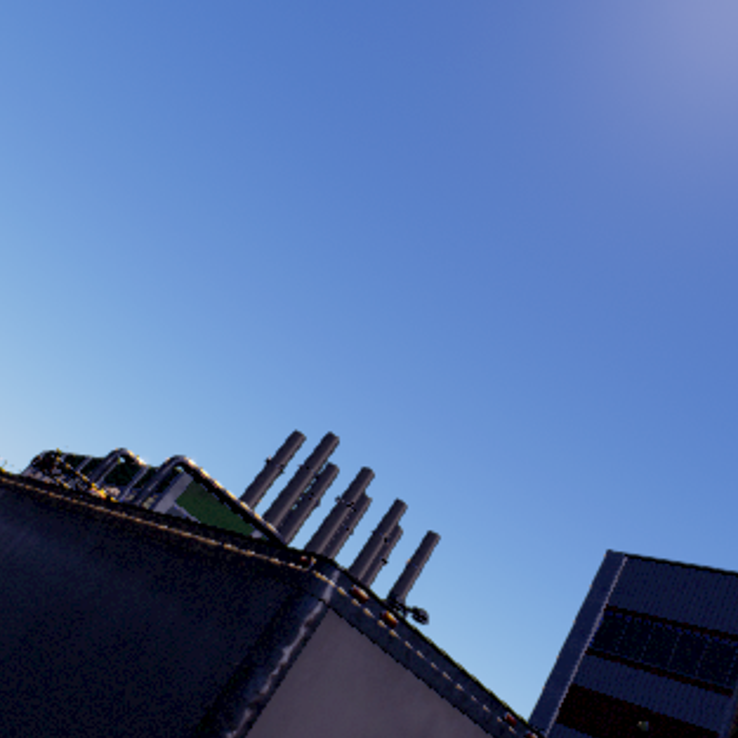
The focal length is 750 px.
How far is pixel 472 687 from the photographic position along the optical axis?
528cm

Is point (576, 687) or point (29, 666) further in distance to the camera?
point (576, 687)

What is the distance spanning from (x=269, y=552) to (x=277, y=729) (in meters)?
1.16

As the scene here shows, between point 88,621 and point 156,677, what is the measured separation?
147 cm

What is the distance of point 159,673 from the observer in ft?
16.5

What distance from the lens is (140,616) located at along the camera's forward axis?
5747 millimetres

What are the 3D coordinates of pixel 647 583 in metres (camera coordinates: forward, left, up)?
(28.21, -11.07, -8.44)

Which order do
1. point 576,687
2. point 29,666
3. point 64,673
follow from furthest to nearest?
1. point 576,687
2. point 29,666
3. point 64,673

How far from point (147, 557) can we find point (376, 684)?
7.87 feet

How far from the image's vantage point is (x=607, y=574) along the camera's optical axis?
1167 inches

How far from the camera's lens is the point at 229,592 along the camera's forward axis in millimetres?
5157

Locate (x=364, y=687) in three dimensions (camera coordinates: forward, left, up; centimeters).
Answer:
(475, -2, -194)

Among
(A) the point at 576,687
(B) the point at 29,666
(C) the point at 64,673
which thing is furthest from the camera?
(A) the point at 576,687

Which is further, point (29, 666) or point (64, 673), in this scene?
point (29, 666)

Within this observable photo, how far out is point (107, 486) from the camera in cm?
7560

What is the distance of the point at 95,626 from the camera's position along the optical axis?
6.11 metres

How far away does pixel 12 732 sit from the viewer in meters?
5.75

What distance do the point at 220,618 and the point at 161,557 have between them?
137cm

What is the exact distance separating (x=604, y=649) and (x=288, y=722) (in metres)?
26.6

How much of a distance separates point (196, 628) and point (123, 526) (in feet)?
7.45

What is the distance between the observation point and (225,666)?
4.60 metres

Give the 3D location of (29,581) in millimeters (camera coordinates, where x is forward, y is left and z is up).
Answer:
(7703, 2956, -1924)
